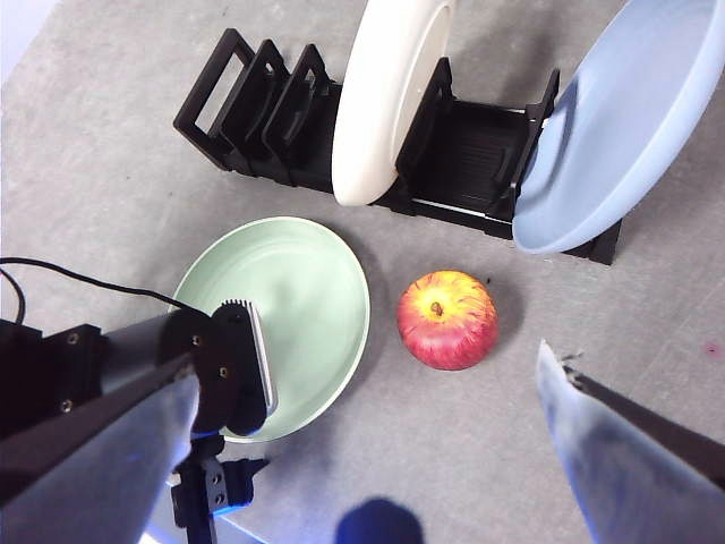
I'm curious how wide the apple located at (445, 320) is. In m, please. Approximately 0.070m.
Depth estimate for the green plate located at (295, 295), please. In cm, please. Depth: 47.2cm.
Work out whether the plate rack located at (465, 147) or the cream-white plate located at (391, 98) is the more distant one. The plate rack.
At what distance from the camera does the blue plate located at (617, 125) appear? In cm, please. Its depth is about 34.9cm.
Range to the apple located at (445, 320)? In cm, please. It's 35.4cm away.
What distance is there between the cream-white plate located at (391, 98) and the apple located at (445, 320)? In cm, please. Roughly 15.1cm in a straight line.
